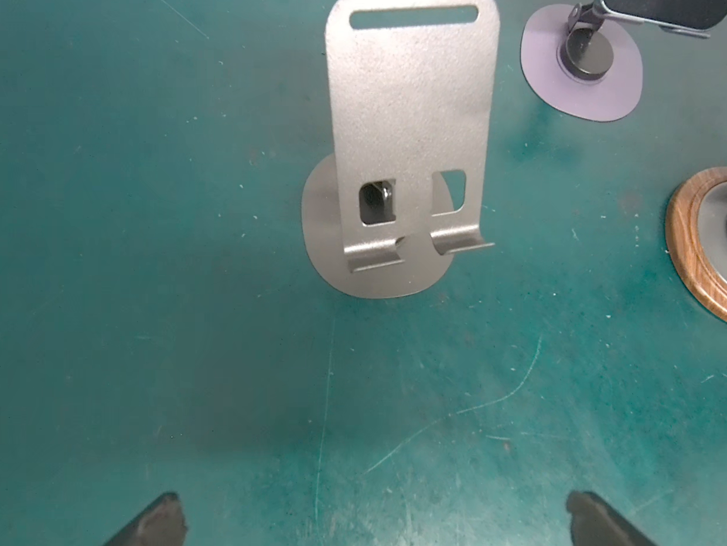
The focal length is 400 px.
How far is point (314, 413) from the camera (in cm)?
18.4
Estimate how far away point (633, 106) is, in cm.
25.1
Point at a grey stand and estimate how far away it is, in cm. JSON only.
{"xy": [411, 79], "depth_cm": 13.0}
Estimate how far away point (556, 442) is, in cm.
19.3
